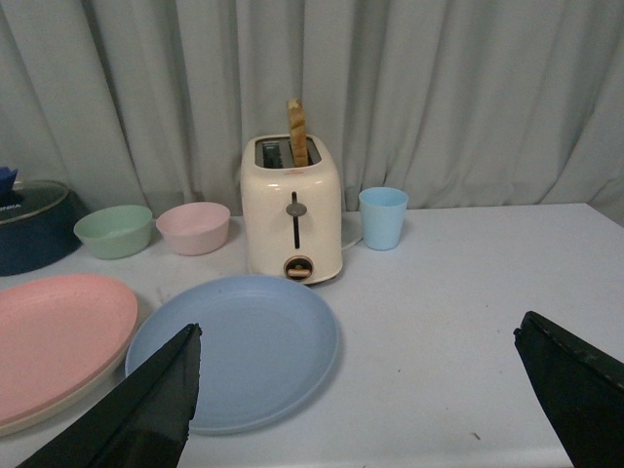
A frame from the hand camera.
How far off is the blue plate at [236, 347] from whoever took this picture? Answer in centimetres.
44.9
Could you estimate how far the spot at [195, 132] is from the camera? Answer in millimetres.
632
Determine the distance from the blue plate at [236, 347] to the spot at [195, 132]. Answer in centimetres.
36.6
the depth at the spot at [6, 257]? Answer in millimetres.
575
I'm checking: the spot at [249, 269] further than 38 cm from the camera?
yes
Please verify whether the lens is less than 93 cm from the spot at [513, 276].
yes
